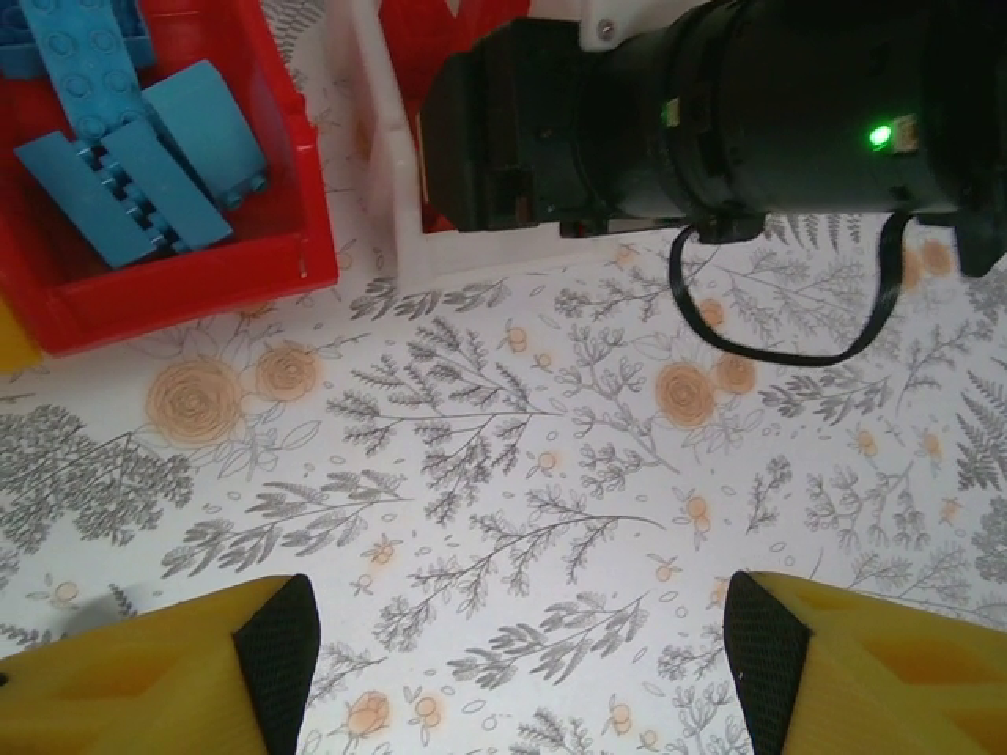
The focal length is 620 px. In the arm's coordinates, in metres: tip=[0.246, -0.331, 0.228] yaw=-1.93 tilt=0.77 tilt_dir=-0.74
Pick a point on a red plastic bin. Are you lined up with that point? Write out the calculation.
Red plastic bin: at (173, 276)
Going straight down, the gripper lands at: (366, 561)
Gap right in the image ~ -0.087 m
Gap up in the image ~ 0.113 m
Image right, in the arm's axes = (cos(yaw), sin(yaw)) = (cos(-1.93), sin(-1.93)) = (-0.352, -0.936)
Image up, in the arm's axes = (-sin(yaw), cos(yaw)) = (0.936, -0.352)
Move = gap right * image right + gap up * image up = -0.087 * (-0.352, -0.936) + 0.113 * (0.936, -0.352) = (0.136, 0.042) m
Target = tip + move = (0.246, -0.331) + (0.136, 0.042) = (0.382, -0.289) m
Length of the move = sqrt(0.136**2 + 0.042**2) = 0.142 m
Lined up (within 0.02 m)? 0.142 >= 0.02, so no
